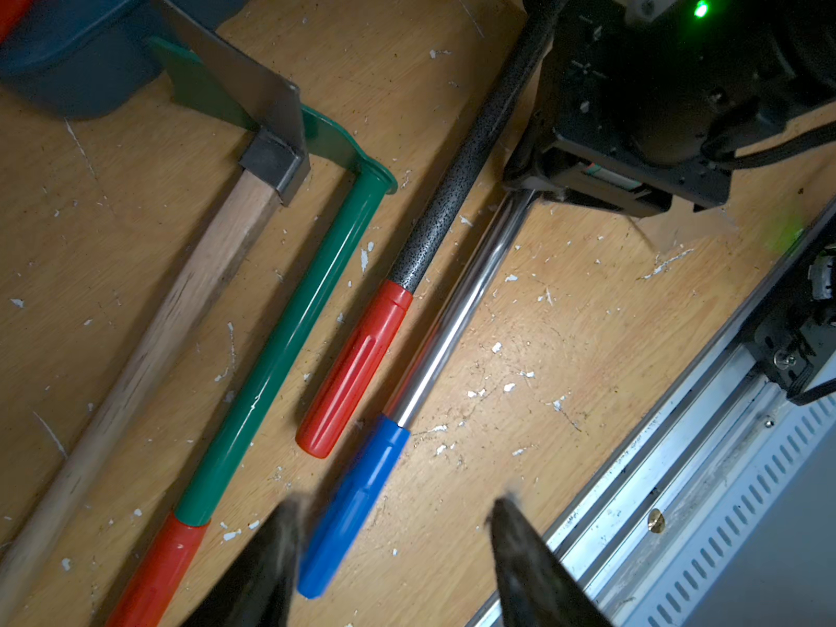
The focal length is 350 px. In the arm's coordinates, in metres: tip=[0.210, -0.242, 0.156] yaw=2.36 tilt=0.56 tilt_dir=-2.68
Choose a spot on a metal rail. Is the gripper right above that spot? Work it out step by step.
Metal rail: at (689, 489)
Going straight down, the gripper lands at: (343, 414)
Gap right in the picture ≈ 0.278 m
Gap up in the picture ≈ -0.070 m
Picture right, in the arm's axes = (cos(yaw), sin(yaw)) = (cos(2.36), sin(2.36)) = (-0.710, 0.704)
Picture up, in the arm's axes = (-sin(yaw), cos(yaw)) = (-0.704, -0.710)
Move = gap right × picture right + gap up × picture up = 0.278 × (-0.710, 0.704) + (-0.070) × (-0.704, -0.710) = (-0.148, 0.245) m
Target = tip + move = (0.210, -0.242) + (-0.148, 0.245) = (0.062, 0.003) m
Length of the move = √((-0.148)² + 0.245²) = 0.286 m
Lined up (within 0.02 m)? 0.286 ≥ 0.02, so no
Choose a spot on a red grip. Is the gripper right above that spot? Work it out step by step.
Red grip: at (355, 371)
Going straight down, the gripper lands at: (343, 414)
Gap right in the picture ≈ 0.008 m
Gap up in the picture ≈ 0.025 m
Picture right, in the arm's axes = (cos(yaw), sin(yaw)) = (cos(2.36), sin(2.36)) = (-0.710, 0.704)
Picture up, in the arm's axes = (-sin(yaw), cos(yaw)) = (-0.704, -0.710)
Move = gap right × picture right + gap up × picture up = 0.008 × (-0.710, 0.704) + 0.025 × (-0.704, -0.710) = (-0.023, -0.012) m
Target = tip + move = (0.210, -0.242) + (-0.023, -0.012) = (0.187, -0.254) m
Length of the move = √((-0.023)² + (-0.012)²) = 0.026 m
Lined up (within 0.02 m)? 0.026 ≥ 0.02, so no
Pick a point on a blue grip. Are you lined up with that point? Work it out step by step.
Blue grip: at (357, 489)
Going straight down, the gripper lands at: (343, 414)
Gap right in the picture ≈ 0.008 m
Gap up in the picture ≈ -0.044 m
Picture right, in the arm's axes = (cos(yaw), sin(yaw)) = (cos(2.36), sin(2.36)) = (-0.710, 0.704)
Picture up, in the arm's axes = (-sin(yaw), cos(yaw)) = (-0.704, -0.710)
Move = gap right × picture right + gap up × picture up = 0.008 × (-0.710, 0.704) + (-0.044) × (-0.704, -0.710) = (0.025, 0.037) m
Target = tip + move = (0.210, -0.242) + (0.025, 0.037) = (0.235, -0.205) m
Length of the move = √(0.025² + 0.037²) = 0.045 m
Lined up (within 0.02 m)? 0.045 ≥ 0.02, so no
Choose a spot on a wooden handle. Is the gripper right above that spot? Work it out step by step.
Wooden handle: at (177, 303)
Going straight down, the gripper lands at: (343, 414)
Gap right in the picture ≈ -0.096 m
Gap up in the picture ≈ 0.064 m
Picture right, in the arm's axes = (cos(yaw), sin(yaw)) = (cos(2.36), sin(2.36)) = (-0.710, 0.704)
Picture up, in the arm's axes = (-sin(yaw), cos(yaw)) = (-0.704, -0.710)
Move = gap right × picture right + gap up × picture up = -0.096 × (-0.710, 0.704) + 0.064 × (-0.704, -0.710) = (0.023, -0.113) m
Target = tip + move = (0.210, -0.242) + (0.023, -0.113) = (0.233, -0.355) m
Length of the move = √(0.023² + (-0.113)²) = 0.115 m
Lined up (within 0.02 m)? 0.115 ≥ 0.02, so no
